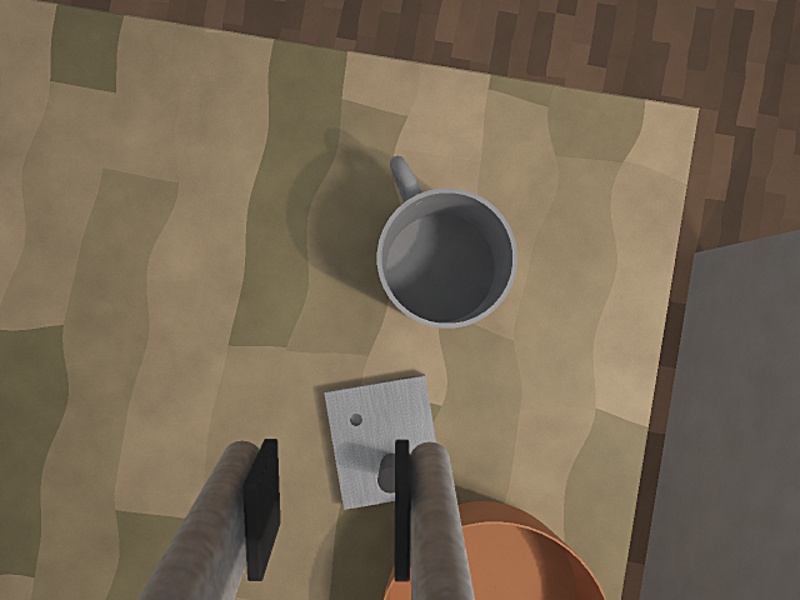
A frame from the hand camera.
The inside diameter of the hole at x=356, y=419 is 0.9 centimeters.
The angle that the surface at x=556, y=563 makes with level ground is 0 degrees.
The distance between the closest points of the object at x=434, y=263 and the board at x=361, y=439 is 3.7 centimeters.
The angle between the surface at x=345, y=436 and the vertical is 90 degrees.
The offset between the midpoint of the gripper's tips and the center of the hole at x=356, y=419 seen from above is 5.4 centimeters.
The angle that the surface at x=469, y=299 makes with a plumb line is 90 degrees.
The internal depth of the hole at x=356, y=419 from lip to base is 1.1 centimeters.
